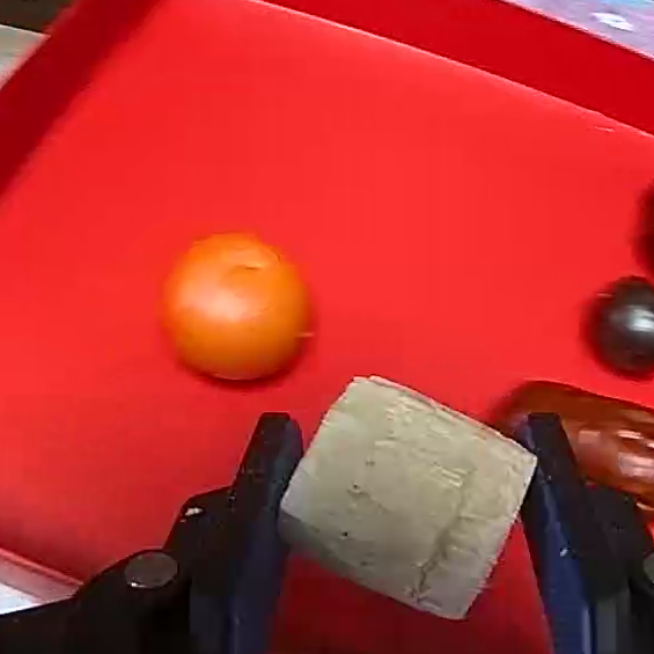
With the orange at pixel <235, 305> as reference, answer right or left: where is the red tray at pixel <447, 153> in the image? Right
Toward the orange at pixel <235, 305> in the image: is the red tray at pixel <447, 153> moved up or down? Down
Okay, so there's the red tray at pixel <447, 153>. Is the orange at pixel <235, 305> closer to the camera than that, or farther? Closer
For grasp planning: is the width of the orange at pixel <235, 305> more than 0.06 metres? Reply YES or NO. NO
